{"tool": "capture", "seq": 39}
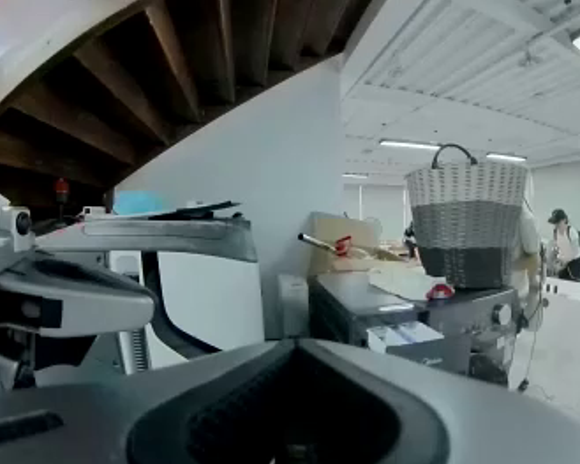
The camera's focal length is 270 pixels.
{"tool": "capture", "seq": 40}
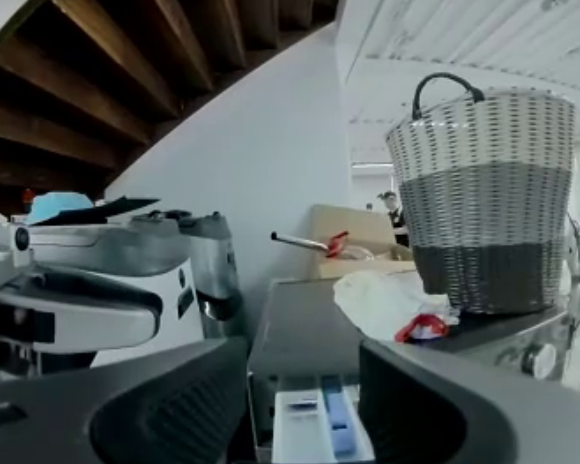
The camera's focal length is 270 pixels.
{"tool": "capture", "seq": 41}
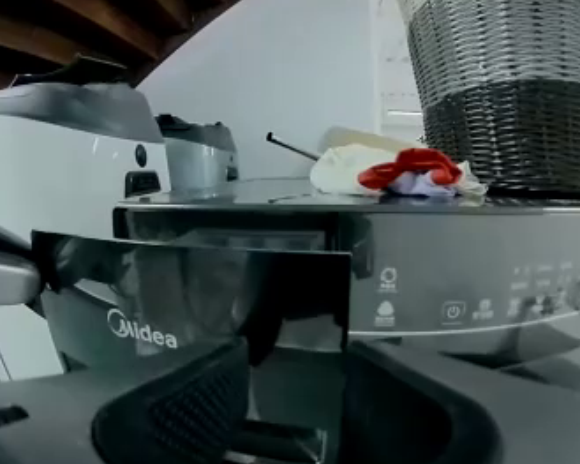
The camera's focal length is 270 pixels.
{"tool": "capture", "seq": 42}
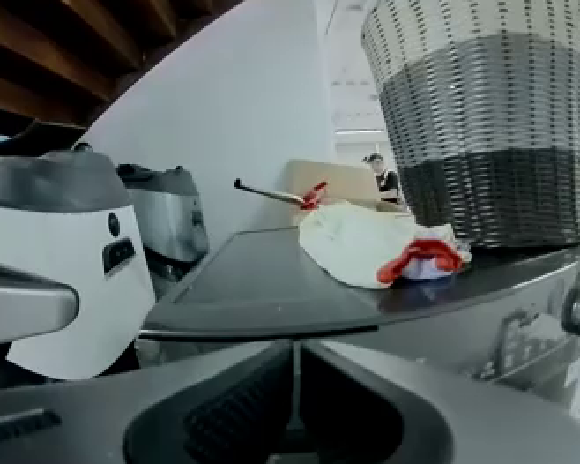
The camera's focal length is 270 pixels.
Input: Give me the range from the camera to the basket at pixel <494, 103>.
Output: 0.269 m
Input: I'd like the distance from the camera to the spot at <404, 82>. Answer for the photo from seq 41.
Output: 3.874 m
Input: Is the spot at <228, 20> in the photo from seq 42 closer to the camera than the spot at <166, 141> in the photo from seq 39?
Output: Yes
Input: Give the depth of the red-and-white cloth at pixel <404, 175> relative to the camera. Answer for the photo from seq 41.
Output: 0.224 m
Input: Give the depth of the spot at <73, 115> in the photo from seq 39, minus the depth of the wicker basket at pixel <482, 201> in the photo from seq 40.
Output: 0.527 m
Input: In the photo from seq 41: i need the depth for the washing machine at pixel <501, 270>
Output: 0.167 m
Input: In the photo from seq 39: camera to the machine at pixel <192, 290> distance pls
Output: 0.622 m
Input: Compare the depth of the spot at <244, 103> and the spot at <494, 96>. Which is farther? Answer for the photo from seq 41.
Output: The spot at <244, 103>
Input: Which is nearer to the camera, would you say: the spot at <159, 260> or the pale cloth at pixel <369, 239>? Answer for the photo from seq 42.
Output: The pale cloth at pixel <369, 239>
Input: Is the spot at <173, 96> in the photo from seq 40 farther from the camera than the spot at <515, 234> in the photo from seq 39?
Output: Yes
